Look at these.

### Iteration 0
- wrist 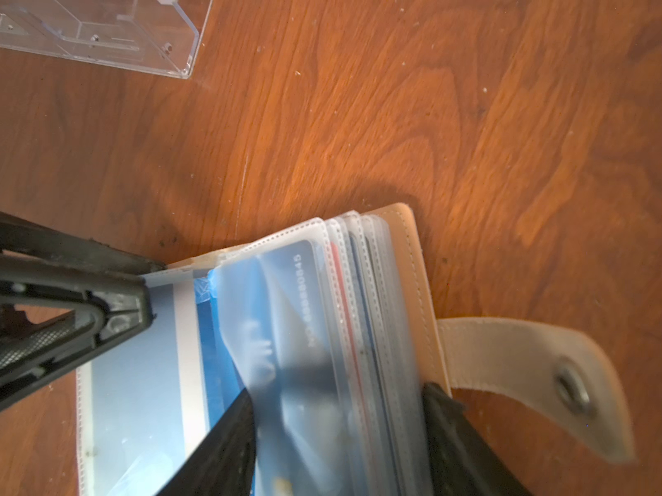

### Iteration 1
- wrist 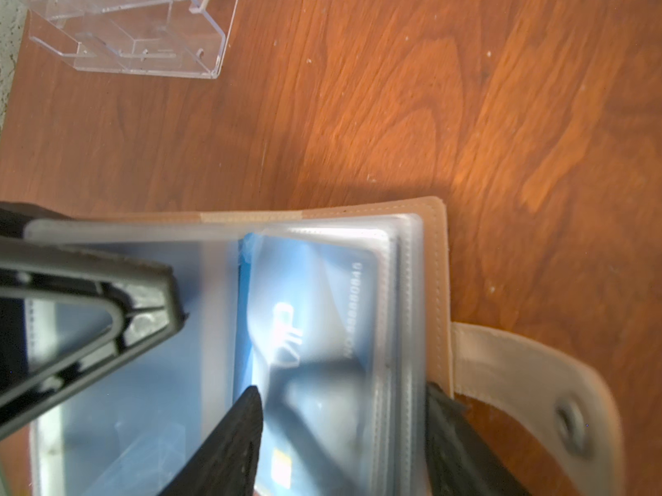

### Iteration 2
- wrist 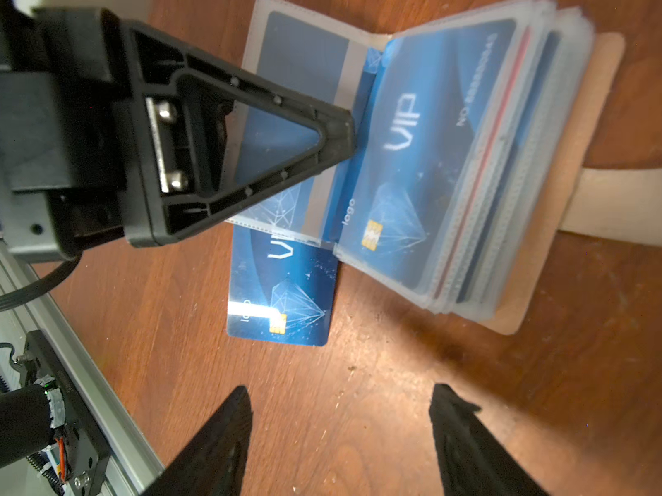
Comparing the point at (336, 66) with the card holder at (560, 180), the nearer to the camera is the card holder at (560, 180).
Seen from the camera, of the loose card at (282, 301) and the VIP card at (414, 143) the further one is the loose card.
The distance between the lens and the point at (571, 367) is 9.8 cm.
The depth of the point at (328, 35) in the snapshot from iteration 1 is 12.3 cm.
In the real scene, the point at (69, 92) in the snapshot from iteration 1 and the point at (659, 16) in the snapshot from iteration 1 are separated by 38.5 cm, point to point.
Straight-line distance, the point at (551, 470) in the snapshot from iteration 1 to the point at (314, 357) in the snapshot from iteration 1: 7.6 cm.
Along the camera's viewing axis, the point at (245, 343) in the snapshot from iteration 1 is 11.4 cm out.
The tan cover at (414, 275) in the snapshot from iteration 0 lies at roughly 9.3 cm from the camera.
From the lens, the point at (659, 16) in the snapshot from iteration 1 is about 7.0 cm away.
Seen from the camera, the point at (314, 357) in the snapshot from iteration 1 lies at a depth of 9.4 cm.
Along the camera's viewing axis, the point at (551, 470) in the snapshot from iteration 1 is 7.9 cm out.
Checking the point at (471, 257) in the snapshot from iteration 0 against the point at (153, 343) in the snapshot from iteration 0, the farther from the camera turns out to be the point at (153, 343) in the snapshot from iteration 0.
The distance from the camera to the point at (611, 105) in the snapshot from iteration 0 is 8.2 cm.
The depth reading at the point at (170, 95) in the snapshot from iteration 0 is 14.9 cm.
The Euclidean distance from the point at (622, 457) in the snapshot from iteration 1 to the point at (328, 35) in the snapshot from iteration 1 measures 16.8 cm.
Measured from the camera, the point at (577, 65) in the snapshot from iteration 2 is 8.5 cm away.
